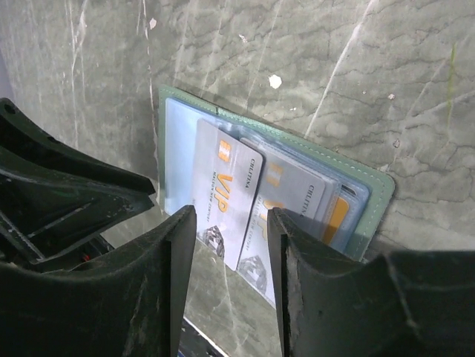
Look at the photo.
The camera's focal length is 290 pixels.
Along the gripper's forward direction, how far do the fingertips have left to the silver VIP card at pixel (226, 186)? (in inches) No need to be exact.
1 in
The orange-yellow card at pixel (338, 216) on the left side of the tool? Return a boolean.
false
